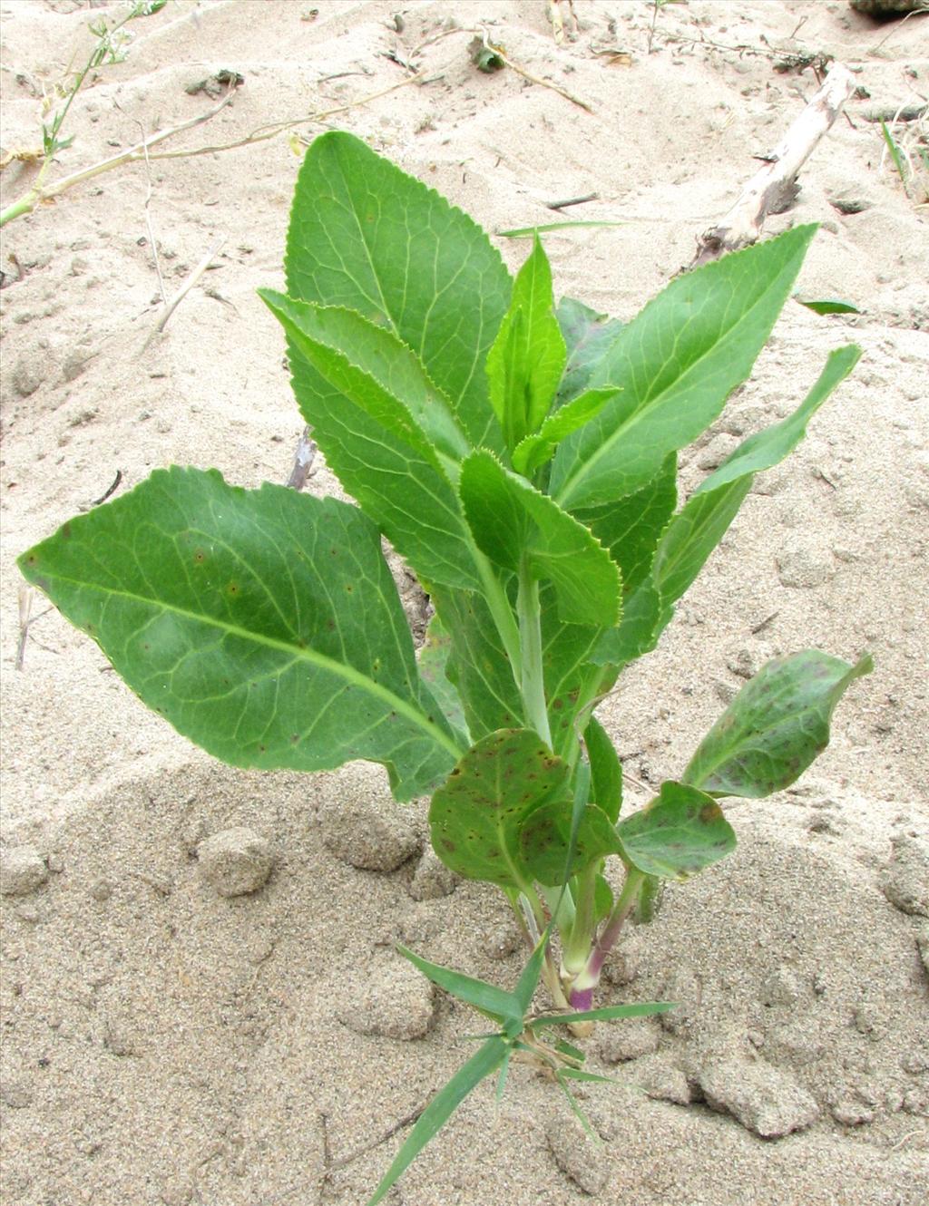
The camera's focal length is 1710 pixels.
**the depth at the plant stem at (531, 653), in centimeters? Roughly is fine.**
42 cm

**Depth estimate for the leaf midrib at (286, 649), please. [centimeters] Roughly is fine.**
41 cm

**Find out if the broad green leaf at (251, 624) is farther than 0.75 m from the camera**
no

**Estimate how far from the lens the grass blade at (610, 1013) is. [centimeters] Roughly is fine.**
40 cm

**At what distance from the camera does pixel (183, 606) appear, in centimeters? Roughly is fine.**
40 cm

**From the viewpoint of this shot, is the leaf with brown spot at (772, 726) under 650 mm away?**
yes

